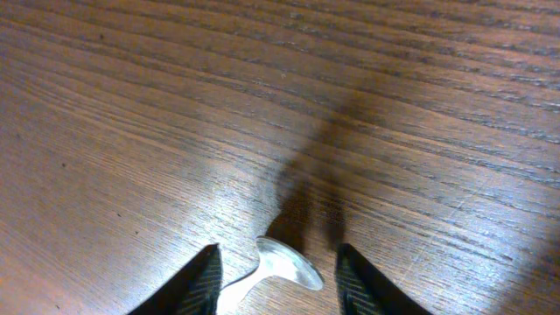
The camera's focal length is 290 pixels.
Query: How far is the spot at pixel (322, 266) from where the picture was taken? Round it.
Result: 4 in
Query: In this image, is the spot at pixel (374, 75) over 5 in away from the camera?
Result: nope
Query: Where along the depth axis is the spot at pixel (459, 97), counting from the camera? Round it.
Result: 3 in
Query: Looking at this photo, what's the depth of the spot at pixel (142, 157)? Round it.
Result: 5 in
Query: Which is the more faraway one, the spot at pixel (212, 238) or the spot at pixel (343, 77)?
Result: the spot at pixel (212, 238)
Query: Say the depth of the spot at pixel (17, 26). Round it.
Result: 5 in
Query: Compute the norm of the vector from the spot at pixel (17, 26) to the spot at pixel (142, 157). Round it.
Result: 3 in
